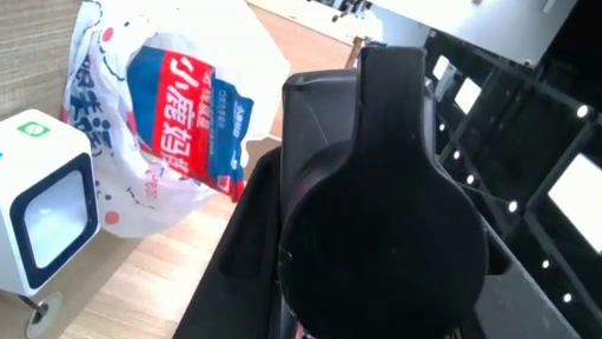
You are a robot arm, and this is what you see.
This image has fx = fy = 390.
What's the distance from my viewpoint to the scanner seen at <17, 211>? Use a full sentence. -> Along the camera's viewing axis, the scanner seen at <17, 211> is 251 millimeters out.
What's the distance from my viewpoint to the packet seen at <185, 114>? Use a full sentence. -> Along the camera's viewing axis, the packet seen at <185, 114> is 381 millimeters out.
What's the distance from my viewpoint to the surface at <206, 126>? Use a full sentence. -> Along the camera's viewing axis, the surface at <206, 126> is 379 millimeters out.
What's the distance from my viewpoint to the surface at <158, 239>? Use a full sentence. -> Along the camera's viewing axis, the surface at <158, 239> is 713 millimeters out.
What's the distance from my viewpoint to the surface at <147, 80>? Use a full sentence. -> Along the camera's viewing axis, the surface at <147, 80> is 363 millimeters out.
